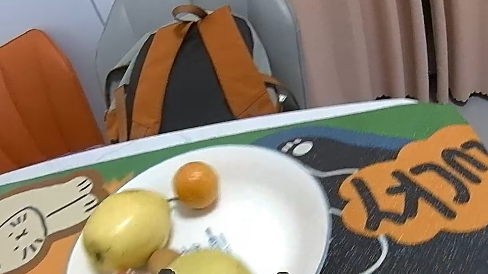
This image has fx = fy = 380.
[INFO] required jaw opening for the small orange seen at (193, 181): 4 cm
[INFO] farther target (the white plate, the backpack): The backpack
